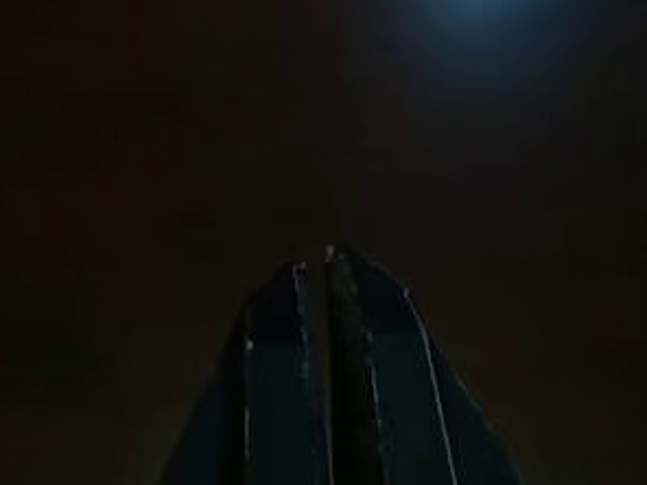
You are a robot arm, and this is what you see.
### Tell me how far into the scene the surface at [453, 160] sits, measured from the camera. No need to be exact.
I'd estimate 22 centimetres.

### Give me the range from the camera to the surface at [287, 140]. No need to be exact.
I'd estimate 22 centimetres.

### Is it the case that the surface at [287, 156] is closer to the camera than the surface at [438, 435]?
no

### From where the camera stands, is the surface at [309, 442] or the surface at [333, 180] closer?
The surface at [309, 442] is closer to the camera.

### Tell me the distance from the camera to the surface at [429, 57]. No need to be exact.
It's about 24 centimetres away.

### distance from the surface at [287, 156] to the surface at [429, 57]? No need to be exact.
Looks like 5 centimetres.

